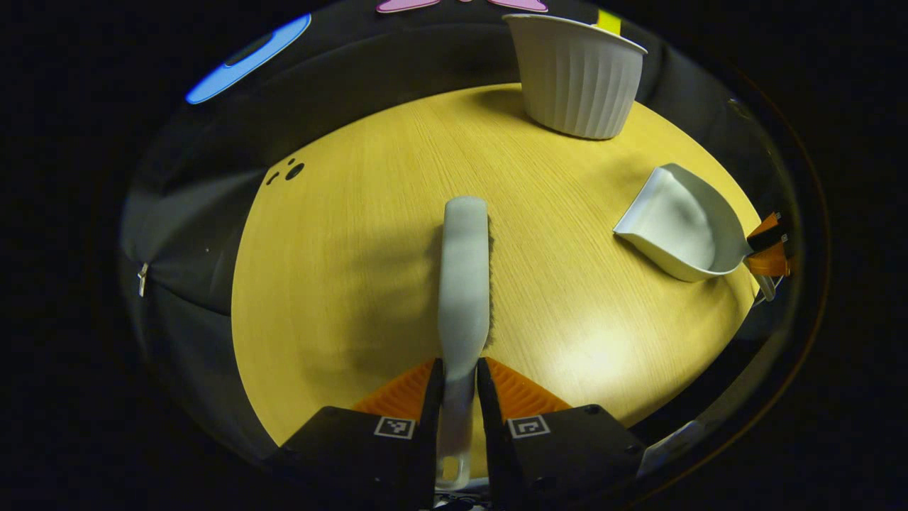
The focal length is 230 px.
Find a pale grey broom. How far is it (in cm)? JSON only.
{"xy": [462, 284], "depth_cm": 14.7}
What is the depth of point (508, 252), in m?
0.226
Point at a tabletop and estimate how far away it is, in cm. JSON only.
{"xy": [294, 170], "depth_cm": 38.4}
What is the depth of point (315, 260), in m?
0.263
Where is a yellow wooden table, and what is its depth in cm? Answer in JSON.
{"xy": [340, 270], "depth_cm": 25.0}
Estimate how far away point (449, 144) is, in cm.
31.3
